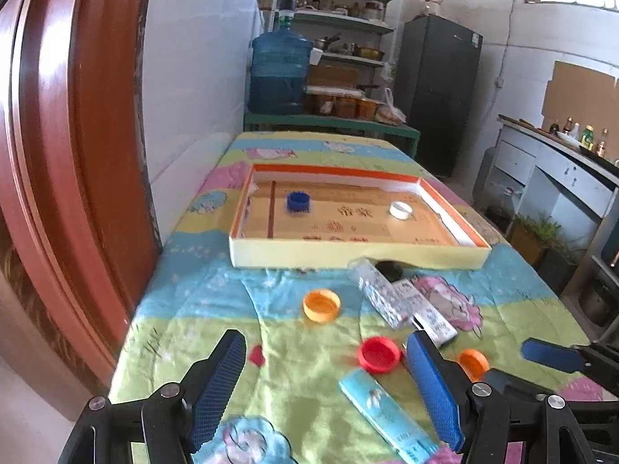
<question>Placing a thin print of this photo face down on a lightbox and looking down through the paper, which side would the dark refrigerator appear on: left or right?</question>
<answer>left</answer>
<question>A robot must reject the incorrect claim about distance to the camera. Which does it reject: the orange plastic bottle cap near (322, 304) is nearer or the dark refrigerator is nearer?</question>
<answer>the dark refrigerator is nearer</answer>
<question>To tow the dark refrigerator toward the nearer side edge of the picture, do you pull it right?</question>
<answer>yes</answer>
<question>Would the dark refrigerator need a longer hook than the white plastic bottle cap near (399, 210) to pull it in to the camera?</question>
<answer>yes</answer>
